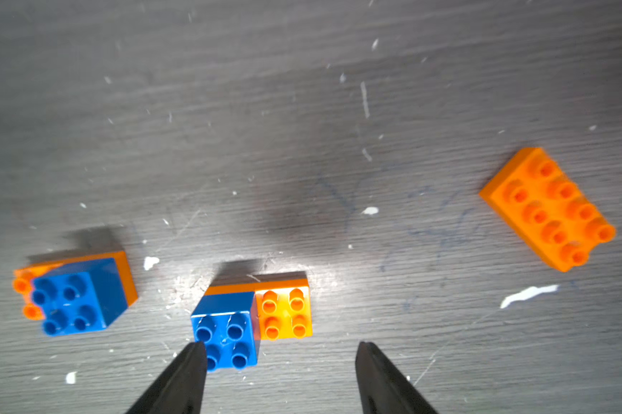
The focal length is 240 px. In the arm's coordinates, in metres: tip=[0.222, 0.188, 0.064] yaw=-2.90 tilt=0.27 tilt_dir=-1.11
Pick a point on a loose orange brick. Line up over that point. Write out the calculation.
Loose orange brick: at (548, 209)
Going straight down, the gripper lands at: (294, 298)
Offset right in the picture ≈ 0.129 m
Offset up in the picture ≈ 0.047 m
Picture right, in the arm's axes = (cos(yaw), sin(yaw)) = (cos(-2.90), sin(-2.90)) = (-0.971, -0.239)
Picture up, in the arm's axes = (-sin(yaw), cos(yaw)) = (0.239, -0.971)
Move = offset right * picture right + offset up * picture up = 0.129 * (-0.971, -0.239) + 0.047 * (0.239, -0.971) = (-0.114, -0.076) m
Goal = tip + move = (0.222, 0.188) + (-0.114, -0.076) = (0.108, 0.112) m
Length of the move = sqrt((-0.114)^2 + (-0.076)^2) = 0.137 m
Lined up to begin with (within 0.02 m)? 0.137 >= 0.02, so no
